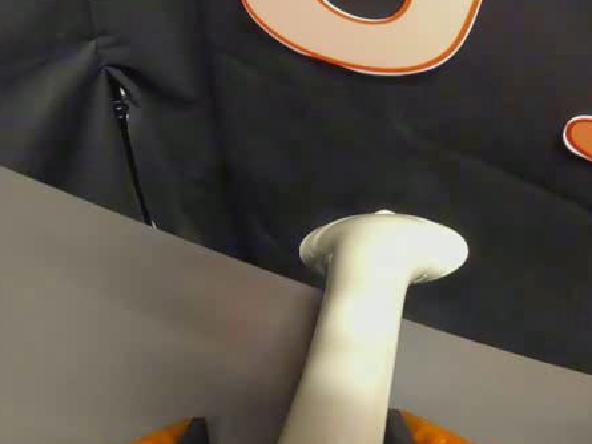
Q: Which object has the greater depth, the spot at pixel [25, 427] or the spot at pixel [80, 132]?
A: the spot at pixel [80, 132]
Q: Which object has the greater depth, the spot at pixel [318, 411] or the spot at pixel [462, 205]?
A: the spot at pixel [462, 205]
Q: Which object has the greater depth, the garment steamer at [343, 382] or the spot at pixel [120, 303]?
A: the spot at pixel [120, 303]
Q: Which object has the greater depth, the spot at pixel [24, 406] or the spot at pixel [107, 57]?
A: the spot at pixel [107, 57]
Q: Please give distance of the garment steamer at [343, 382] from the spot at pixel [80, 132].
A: 67.7 cm
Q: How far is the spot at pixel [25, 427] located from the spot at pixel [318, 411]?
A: 13.4 cm
